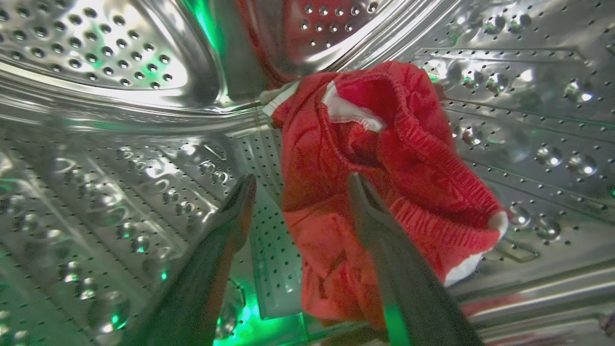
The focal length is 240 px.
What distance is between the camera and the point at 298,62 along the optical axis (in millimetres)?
298

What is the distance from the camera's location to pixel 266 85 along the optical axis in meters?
0.305

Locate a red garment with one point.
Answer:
[385,164]

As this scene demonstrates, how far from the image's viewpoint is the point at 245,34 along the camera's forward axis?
25.1 cm
